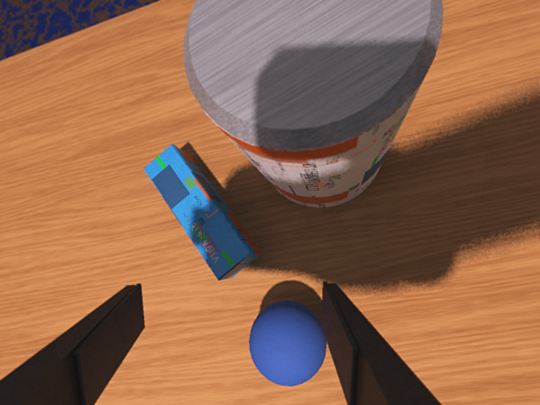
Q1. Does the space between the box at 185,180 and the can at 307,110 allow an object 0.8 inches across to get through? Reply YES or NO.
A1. YES

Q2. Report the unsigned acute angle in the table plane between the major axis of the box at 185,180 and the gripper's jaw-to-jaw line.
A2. 53°

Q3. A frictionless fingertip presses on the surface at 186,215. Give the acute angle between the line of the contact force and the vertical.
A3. 0°

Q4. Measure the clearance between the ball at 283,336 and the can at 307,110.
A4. 2.1 inches

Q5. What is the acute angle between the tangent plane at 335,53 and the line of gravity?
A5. 90°

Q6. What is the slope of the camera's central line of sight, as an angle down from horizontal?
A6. 74°

